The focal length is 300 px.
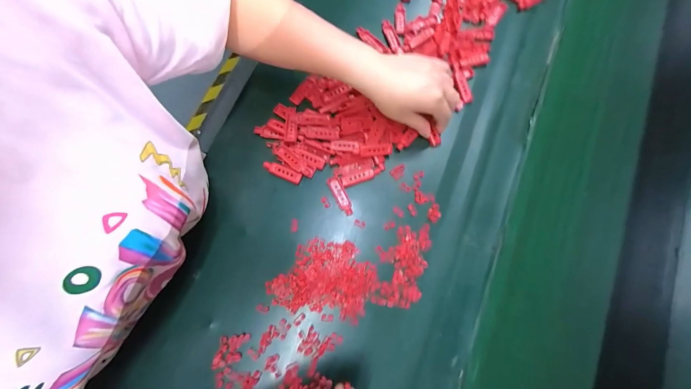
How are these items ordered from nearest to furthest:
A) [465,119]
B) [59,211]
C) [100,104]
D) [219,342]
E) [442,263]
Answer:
1. [59,211]
2. [100,104]
3. [219,342]
4. [442,263]
5. [465,119]

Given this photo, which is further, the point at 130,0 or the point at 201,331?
the point at 201,331

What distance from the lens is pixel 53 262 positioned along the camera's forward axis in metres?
0.184

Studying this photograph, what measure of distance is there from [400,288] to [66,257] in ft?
1.020

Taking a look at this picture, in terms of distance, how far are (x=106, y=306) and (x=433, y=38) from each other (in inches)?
19.67

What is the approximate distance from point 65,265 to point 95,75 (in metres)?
0.129

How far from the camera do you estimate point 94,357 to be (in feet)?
0.748

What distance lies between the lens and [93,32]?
198 mm

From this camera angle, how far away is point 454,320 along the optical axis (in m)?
0.365

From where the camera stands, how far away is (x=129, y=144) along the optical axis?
0.224 meters

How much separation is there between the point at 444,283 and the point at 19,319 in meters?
0.391

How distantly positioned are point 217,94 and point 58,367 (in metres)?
1.205

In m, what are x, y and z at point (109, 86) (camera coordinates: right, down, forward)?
(-0.171, -0.078, 0.215)

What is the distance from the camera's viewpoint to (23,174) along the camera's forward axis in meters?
0.164

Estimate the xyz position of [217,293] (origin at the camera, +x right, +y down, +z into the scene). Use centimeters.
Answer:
(-15.7, 12.1, 36.1)

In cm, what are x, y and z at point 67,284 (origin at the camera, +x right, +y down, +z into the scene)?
(-18.3, 5.9, 19.4)

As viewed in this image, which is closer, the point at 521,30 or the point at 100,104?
the point at 100,104

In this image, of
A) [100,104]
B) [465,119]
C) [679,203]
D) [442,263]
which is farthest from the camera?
[679,203]

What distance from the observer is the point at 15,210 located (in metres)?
0.163

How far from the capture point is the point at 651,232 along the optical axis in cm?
79.1

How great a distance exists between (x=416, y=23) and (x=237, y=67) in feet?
3.449

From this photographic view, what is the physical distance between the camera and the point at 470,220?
1.311 feet

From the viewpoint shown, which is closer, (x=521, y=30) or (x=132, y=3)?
(x=132, y=3)
